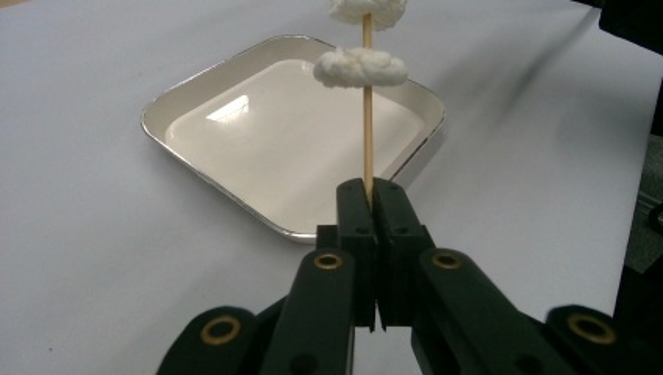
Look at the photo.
Q1. Looking at this photo, what's the depth of the point at (32, 80)? Round it.
A1. approx. 24 cm

Q2. For this image, determine the depth of the tray near (282, 147). Round it.
A2. approx. 21 cm

Q3. Determine whether the point at (322, 46) or the point at (412, 317) is closer to the camera.
A3. the point at (412, 317)

